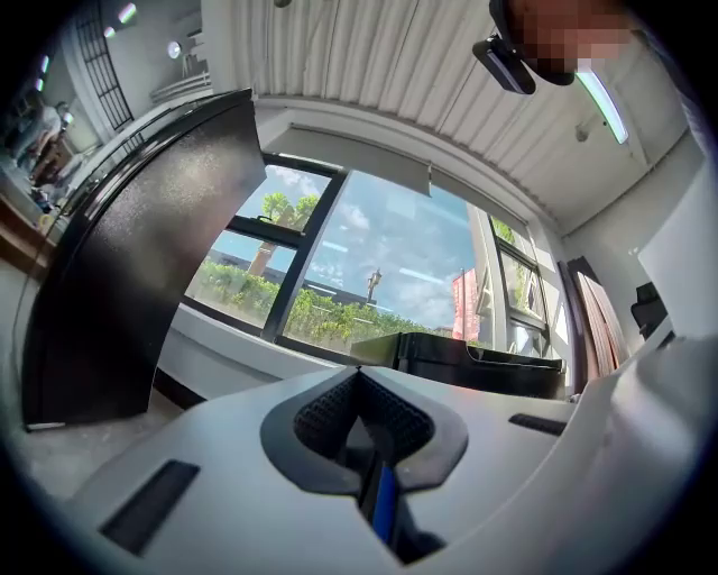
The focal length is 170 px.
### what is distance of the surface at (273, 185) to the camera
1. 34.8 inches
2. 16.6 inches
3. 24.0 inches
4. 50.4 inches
4. 50.4 inches

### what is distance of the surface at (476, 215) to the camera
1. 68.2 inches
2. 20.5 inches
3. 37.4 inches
1. 68.2 inches

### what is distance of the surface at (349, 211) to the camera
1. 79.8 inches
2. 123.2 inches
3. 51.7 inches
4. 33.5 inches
3. 51.7 inches

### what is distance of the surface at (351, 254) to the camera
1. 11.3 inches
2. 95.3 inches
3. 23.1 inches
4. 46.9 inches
4. 46.9 inches

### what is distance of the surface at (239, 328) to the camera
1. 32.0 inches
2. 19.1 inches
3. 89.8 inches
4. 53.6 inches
1. 32.0 inches

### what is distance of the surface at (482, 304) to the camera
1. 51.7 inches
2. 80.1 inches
1. 51.7 inches

